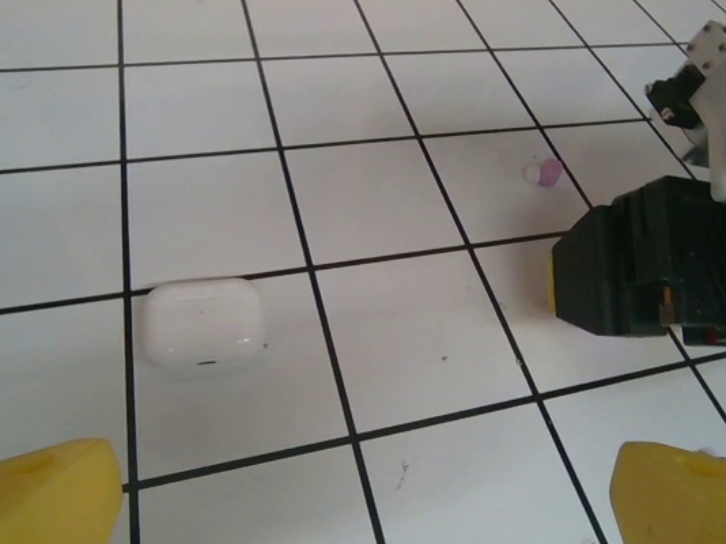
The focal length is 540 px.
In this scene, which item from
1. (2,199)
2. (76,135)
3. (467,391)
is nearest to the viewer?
(467,391)

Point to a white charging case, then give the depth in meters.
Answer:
(204,324), 0.263 meters

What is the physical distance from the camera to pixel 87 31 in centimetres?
40.5

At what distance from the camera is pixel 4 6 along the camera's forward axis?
1.344 feet

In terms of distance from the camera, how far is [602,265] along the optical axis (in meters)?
0.242

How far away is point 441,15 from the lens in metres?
0.485

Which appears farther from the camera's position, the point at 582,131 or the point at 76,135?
the point at 582,131

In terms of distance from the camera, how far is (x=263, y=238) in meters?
0.316

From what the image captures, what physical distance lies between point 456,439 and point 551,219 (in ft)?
0.557

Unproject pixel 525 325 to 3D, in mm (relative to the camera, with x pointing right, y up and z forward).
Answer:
(92, -31, 306)

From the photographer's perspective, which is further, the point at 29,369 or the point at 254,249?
the point at 254,249

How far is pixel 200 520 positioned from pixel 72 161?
232 mm

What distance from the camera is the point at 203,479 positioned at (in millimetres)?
236

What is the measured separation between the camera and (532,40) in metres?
0.483

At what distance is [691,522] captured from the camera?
2.79 inches

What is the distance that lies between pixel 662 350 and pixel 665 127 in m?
0.215

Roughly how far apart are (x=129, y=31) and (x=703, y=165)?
401 millimetres

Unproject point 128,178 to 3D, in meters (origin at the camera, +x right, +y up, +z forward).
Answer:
(-0.144, 0.057, 0.329)
